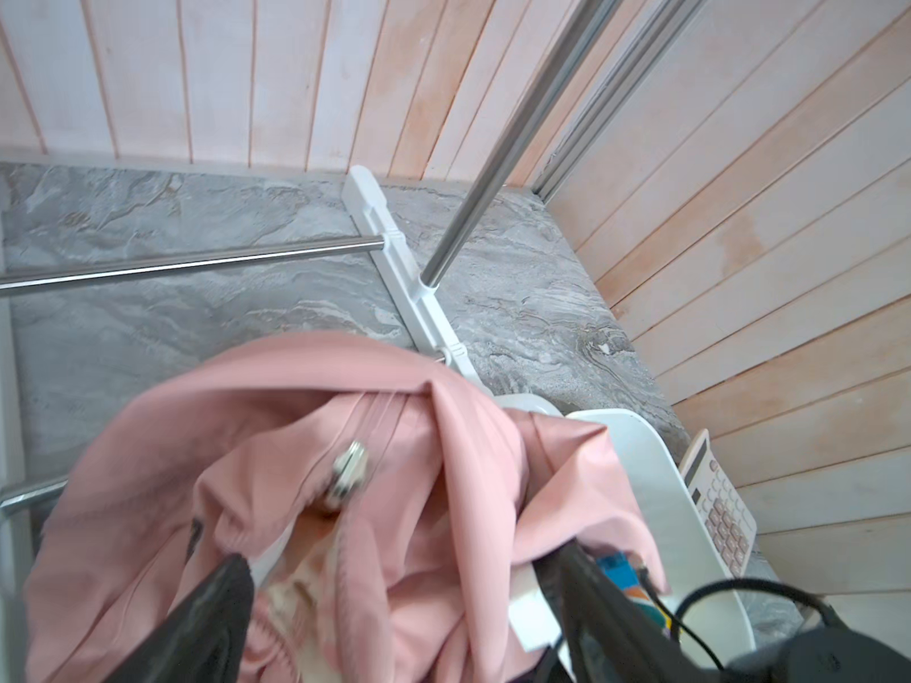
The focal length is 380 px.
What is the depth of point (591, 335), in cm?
58.7
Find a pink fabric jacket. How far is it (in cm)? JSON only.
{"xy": [476, 510], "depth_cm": 14.2}
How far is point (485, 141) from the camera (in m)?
0.624
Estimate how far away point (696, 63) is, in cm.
54.9
